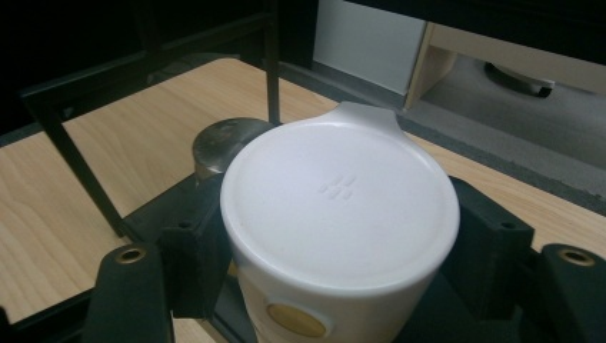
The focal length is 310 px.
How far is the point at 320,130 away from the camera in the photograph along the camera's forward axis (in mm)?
95

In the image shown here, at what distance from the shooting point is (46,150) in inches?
15.47

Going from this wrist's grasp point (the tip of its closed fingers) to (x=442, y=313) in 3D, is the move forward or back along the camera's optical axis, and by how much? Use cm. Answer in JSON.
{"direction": "forward", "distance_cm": 12.0}

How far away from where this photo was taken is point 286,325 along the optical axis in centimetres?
7.3

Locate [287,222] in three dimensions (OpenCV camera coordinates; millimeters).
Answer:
(-3, 12, 73)

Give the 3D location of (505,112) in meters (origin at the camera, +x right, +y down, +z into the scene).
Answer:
(1.045, -0.307, 1.593)

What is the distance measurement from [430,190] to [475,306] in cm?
3.1

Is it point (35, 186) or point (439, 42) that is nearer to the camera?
point (35, 186)

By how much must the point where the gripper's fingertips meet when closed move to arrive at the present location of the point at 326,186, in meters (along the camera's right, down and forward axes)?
(-0.003, -0.003, -0.031)

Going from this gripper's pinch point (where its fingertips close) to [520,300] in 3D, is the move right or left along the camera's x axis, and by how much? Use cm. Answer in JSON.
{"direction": "right", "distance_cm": 4.0}

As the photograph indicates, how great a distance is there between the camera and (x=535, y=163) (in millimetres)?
1300

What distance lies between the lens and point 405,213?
0.247 ft

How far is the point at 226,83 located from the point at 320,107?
5.90 inches

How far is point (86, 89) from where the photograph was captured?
196 millimetres

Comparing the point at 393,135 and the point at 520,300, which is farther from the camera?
the point at 393,135

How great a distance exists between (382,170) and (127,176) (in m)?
0.348

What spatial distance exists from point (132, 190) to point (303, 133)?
0.311m

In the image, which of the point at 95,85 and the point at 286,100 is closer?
the point at 95,85

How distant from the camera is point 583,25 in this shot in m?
0.155

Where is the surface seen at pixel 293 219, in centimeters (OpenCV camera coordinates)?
(-0.2, 1.1, 7.4)

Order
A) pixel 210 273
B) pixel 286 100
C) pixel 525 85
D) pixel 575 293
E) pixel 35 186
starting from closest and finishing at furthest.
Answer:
pixel 575 293 → pixel 210 273 → pixel 35 186 → pixel 286 100 → pixel 525 85

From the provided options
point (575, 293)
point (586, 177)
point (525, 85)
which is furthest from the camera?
point (525, 85)

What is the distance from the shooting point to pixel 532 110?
160.7 centimetres

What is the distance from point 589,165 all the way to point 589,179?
0.107 m

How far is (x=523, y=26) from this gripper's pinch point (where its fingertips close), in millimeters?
154

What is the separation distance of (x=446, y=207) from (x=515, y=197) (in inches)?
12.77

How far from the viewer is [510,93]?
1.739 m
